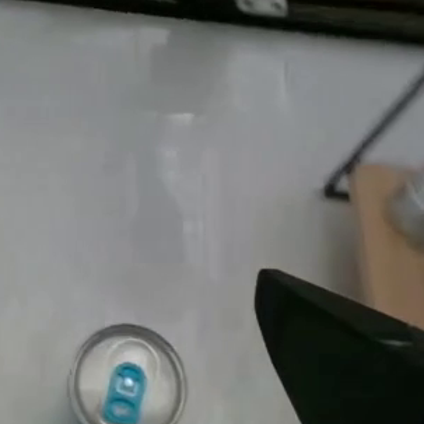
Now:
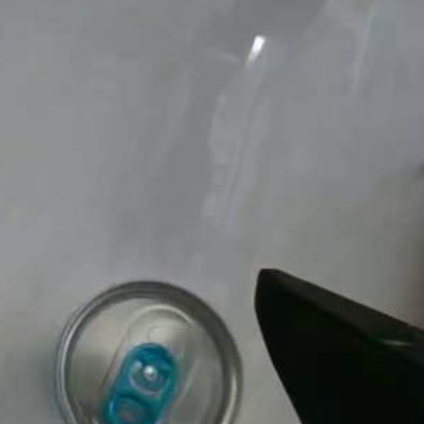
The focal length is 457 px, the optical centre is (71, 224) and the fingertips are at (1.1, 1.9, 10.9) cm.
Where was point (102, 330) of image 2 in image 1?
[94, 360]
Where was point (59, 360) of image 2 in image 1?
[70, 383]
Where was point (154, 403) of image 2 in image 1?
[135, 401]
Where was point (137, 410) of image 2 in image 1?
[125, 407]
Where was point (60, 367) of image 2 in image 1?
[72, 387]
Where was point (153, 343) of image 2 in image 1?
[127, 362]
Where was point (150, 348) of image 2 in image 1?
[126, 367]
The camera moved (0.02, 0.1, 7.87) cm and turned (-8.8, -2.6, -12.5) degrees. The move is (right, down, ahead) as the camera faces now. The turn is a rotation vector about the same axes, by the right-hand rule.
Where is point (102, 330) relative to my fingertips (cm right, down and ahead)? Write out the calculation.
Same point in image 1: (94, 360)
Lens distortion: small
Corrected for the turn = (94, 360) rotated by (8.8, 2.6, 12.5) degrees = (92, 291)
Disparity in y = 291 − 330 = -39 px
Pixels from centre = 291 − 224 = 67 px
Depth = (focal length × move down − pixels from centre × move ahead) / disparity = (457 × 0.1 − 67 × 7.87) / (-39) = (45.7 − 527.29) / (-39) = -481.59 / (-39) = 12.3 cm
Right of the camera = (x − centre x) × depth / focal length = (102 − 71) × 12.3 / 457 = 0.8 cm
Down from the camera = (y − centre y) × depth / focal length = (330 − 224) × 12.3 / 457 = 2.9 cm
From the fingertips = (right, down, depth) − fingertips = (0.8, 2.9, 12.3) − (1.1, 1.9, 10.9) = (-0.3, 1.0, 1.4) cm
Is that point where the fingertips would close? maybe
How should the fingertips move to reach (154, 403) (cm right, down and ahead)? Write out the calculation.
Same point in image 1: (135, 401)
Lens distortion: small
Corrected for the turn = (135, 401) rotated by (8.8, 2.6, 12.5) degrees = (122, 337)
Disparity in y = 337 − 403 = -66 px
Pixels from centre = 337 − 224 = 113 px
Depth = (focal length × move down − pixels from centre × move ahead) / disparity = (457 × 0.1 − 113 × 7.87) / (-66) = (45.7 − 889.31) / (-66) = -843.61 / (-66) = 12.8 cm
Right of the camera = (x − centre x) × depth / focal length = (154 − 71) × 12.8 / 457 = 2.3 cm
Down from the camera = (y − centre y) × depth / focal length = (403 − 224) × 12.8 / 457 = 5.0 cm
From the fingertips = (right, down, depth) − fingertips = (2.3, 5.0, 12.8) − (1.1, 1.9, 10.9) = (1.2, 3.1, 1.9) cm
Is that point where the fingertips would close? no
